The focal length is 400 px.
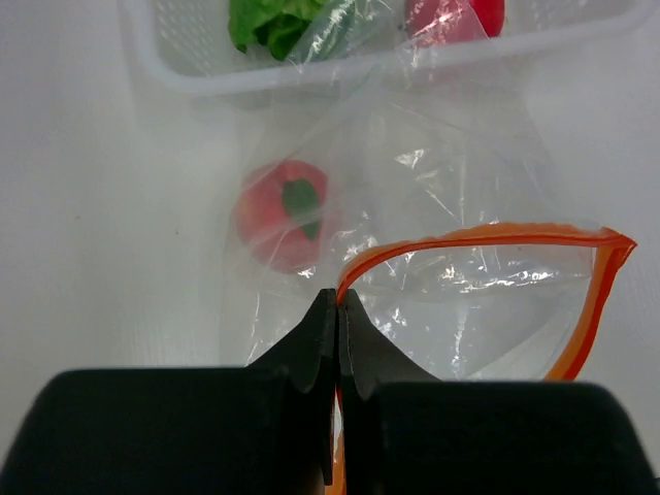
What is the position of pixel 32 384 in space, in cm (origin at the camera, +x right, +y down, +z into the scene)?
(-24.6, 11.0, 32.3)

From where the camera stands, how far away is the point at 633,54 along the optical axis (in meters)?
0.366

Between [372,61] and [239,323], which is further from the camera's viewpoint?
[239,323]

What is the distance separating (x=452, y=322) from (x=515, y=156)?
15.7cm

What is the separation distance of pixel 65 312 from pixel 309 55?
0.288 m

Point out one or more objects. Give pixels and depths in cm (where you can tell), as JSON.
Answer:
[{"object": "zip-top bag", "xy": [484, 299], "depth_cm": 33.1}, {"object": "pinkish-red fruit", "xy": [284, 212], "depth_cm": 34.0}, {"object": "clear tray", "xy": [206, 77]}]

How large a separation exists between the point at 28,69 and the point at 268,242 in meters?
0.268

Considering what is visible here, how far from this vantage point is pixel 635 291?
0.340 meters

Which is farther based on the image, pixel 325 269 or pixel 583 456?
pixel 325 269

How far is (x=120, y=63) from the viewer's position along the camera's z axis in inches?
14.08

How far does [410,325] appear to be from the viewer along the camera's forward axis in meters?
0.323

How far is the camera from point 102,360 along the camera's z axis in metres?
0.326

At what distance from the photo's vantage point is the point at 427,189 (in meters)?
0.346

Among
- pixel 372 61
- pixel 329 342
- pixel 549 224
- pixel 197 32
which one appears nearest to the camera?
pixel 329 342

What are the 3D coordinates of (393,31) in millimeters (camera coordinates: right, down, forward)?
(46, -171, 316)

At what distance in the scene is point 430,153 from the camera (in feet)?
1.152

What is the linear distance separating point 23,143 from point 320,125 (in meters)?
0.260

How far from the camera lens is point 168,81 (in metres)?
0.249
